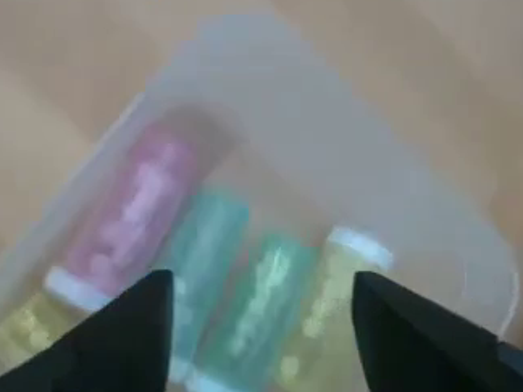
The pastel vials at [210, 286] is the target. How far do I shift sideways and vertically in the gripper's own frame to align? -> left: 15 millimeters / down: 41 millimeters
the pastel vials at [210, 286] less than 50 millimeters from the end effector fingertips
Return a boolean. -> false
